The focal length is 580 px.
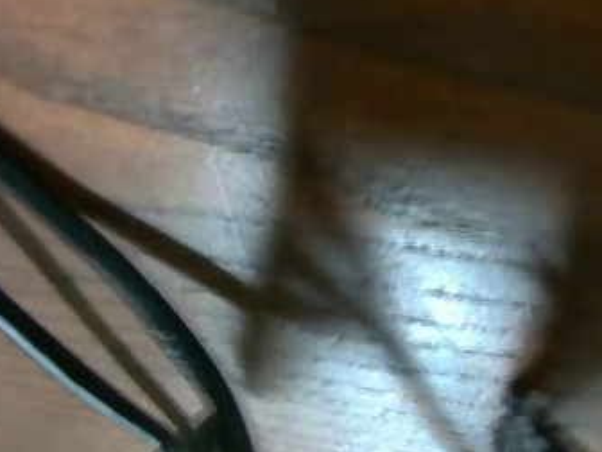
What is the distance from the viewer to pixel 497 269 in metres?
0.078

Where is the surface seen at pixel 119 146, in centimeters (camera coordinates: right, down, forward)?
(-2.5, -1.1, 8.3)

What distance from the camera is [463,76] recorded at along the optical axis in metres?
0.066

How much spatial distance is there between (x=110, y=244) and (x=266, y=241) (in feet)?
0.085

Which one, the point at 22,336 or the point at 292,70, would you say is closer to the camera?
the point at 292,70

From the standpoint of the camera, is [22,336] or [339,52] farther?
[22,336]

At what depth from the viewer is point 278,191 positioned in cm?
8.0

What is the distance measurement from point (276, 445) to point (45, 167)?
6.4cm

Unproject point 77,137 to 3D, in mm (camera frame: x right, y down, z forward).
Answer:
(-31, -12, 84)

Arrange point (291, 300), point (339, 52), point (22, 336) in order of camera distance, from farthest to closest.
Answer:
point (22, 336), point (291, 300), point (339, 52)

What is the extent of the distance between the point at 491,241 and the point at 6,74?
0.225 ft

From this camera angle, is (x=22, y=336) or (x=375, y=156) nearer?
(x=375, y=156)

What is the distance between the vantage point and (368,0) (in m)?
0.064

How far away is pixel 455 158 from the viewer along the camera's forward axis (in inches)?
2.81

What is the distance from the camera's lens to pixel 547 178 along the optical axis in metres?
0.069

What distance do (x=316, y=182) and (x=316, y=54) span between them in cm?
1.7

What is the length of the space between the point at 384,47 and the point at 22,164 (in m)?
0.056

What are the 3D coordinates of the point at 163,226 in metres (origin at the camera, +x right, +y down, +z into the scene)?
(-0.020, 0.000, 0.089)

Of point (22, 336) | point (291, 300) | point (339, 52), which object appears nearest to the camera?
point (339, 52)

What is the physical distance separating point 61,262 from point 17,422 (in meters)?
0.052

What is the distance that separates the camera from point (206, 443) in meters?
0.087

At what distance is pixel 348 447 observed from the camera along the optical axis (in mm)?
106

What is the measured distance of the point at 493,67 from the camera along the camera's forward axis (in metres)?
0.064
